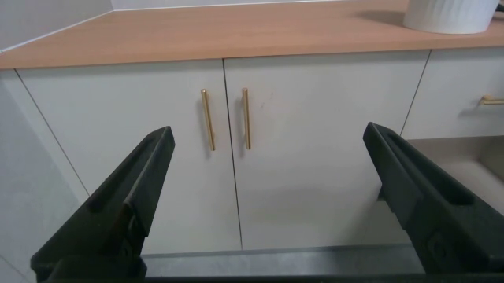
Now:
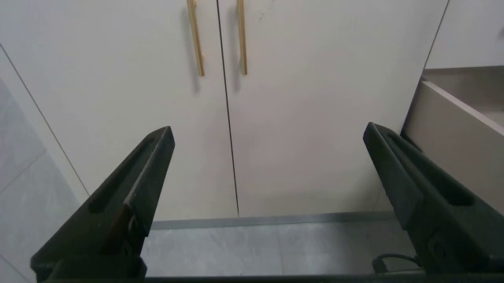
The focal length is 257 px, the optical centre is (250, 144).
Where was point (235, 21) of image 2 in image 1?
[240, 109]
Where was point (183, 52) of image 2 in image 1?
[198, 131]
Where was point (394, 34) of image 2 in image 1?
[373, 115]
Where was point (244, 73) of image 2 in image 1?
[248, 148]
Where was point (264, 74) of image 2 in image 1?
[265, 145]
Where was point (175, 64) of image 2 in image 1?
[190, 139]
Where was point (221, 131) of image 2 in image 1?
[228, 186]
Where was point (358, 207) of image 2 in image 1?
[348, 240]
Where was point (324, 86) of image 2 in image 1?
[316, 152]
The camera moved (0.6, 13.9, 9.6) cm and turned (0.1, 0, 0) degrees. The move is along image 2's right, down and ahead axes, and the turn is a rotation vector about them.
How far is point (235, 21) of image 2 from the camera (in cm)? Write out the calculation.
In image 1: (240, 109)
Lens distortion: small
Corrected for the turn = (240, 109) rotated by (-0.1, 0, 0) degrees = (240, 109)
Disparity in y = 109 - 21 = 88 px
Pixels from centre = 109 - 144 = -35 px
Depth = (focal length * move down - pixels from centre * move ahead) / disparity = (257 * 13.9 - (-35) * 9.6) / 88 = (3572.3 - (-336)) / 88 = 3908.3 / 88 = 44.4 cm
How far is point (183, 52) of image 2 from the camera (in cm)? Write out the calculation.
In image 1: (198, 131)
Lens distortion: small
Corrected for the turn = (198, 131) rotated by (-0.1, 0, 0) degrees = (198, 131)
Disparity in y = 131 - 52 = 79 px
Pixels from centre = 131 - 144 = -13 px
Depth = (focal length * move down - pixels from centre * move ahead) / disparity = (257 * 13.9 - (-13) * 9.6) / 79 = (3572.3 - (-124.8)) / 79 = 3697.1 / 79 = 46.8 cm
